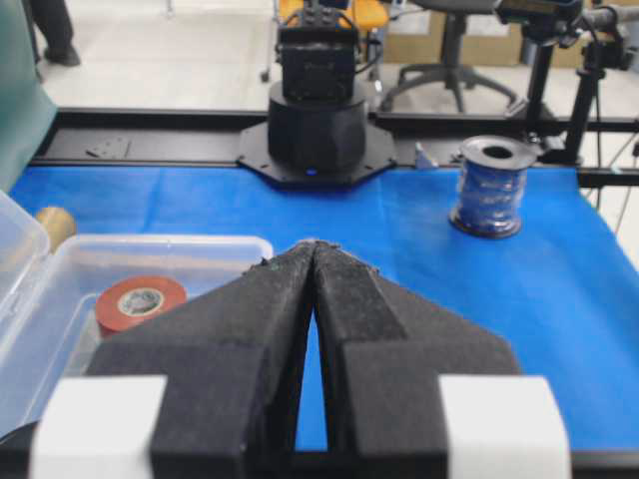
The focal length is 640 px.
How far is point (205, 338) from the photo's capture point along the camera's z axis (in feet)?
0.314

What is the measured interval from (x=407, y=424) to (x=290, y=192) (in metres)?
0.651

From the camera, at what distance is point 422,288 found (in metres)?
0.577

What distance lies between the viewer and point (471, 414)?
0.077m

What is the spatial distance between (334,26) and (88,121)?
1.281 ft

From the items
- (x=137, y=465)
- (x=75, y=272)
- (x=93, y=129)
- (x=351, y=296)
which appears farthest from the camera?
(x=93, y=129)

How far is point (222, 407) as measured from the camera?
8.7 centimetres

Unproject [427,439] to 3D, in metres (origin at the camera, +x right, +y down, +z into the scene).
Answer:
(0.015, 0.025, 0.078)

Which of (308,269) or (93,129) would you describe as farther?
(93,129)

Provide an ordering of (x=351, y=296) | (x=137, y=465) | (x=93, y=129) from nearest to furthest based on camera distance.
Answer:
(x=137, y=465) → (x=351, y=296) → (x=93, y=129)

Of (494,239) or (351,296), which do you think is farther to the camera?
(494,239)

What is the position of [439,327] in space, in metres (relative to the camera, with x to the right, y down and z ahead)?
(0.021, 0.014, 0.099)

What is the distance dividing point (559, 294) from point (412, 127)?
1.236 ft

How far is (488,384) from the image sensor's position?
0.080 metres

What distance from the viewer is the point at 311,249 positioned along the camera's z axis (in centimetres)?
15.6

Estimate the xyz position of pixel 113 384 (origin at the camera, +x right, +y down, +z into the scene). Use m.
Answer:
(-0.025, 0.019, 0.082)

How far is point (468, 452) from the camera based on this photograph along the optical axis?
75 mm

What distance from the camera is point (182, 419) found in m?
0.083

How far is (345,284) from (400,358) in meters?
0.035

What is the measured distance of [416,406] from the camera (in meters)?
0.085

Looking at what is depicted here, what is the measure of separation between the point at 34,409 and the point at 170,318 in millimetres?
403

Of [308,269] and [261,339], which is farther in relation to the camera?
[308,269]
